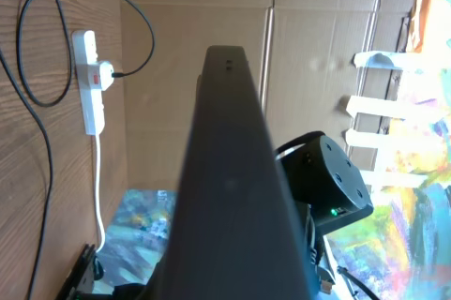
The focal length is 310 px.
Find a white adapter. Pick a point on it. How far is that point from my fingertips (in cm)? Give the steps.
Where the fingertips would meet: pixel (194, 248), depth ≈ 9.5 cm
White adapter: pixel (94, 70), depth ≈ 56.4 cm
Ahead = object depth − fingertip depth = 56.4 − 9.5 = 46.9 cm
Right of the fingertips ≈ -19.2 cm
Down from the fingertips ≈ -16.3 cm
Distance = √(ahead² + right² + down²) = √(46.9² + (-19.2)² + (-16.3)²) = 53.2 cm
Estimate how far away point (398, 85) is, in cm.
95.5
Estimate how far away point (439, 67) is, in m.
0.937
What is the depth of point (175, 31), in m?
0.911
